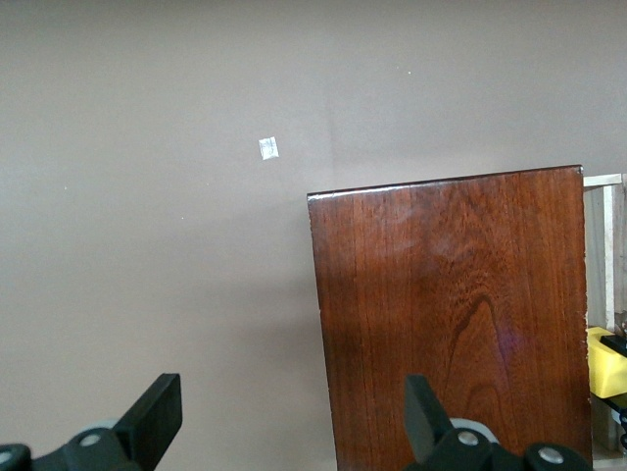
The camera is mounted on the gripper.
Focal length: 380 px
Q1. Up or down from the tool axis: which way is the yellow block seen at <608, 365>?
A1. down

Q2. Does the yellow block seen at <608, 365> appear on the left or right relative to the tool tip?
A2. right

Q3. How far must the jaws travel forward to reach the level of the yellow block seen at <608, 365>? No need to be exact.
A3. 0.21 m

